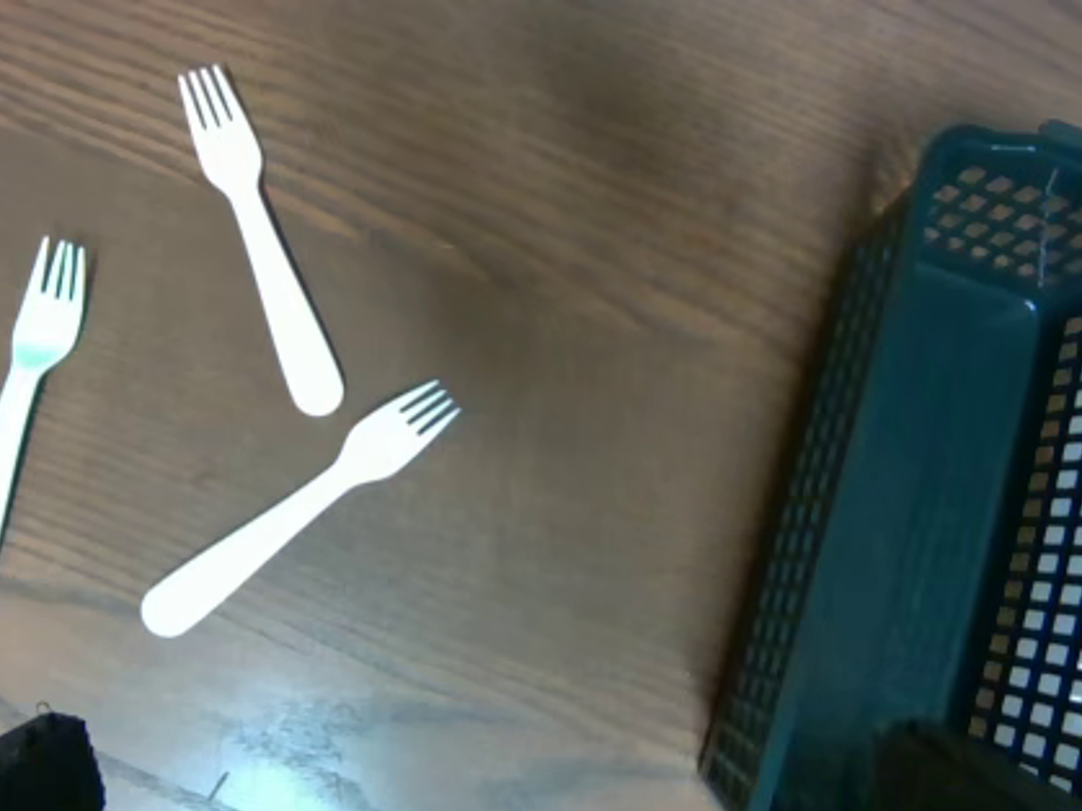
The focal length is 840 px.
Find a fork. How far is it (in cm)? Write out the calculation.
Pixel: (386, 440)
Edge pixels: (150, 629), (445, 394)
Apparent span = √((445 - 150)² + (629 - 394)²) = 377 px
Actual span ≈ 16.1 cm
Depth = focal length · actual span / apparent span = 840 · 16.1 / 377 = 35.9 cm
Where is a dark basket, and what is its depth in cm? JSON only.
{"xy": [967, 564], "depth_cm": 38.4}
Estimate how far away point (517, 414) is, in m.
0.375
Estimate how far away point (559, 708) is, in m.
0.366
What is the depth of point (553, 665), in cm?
36.7
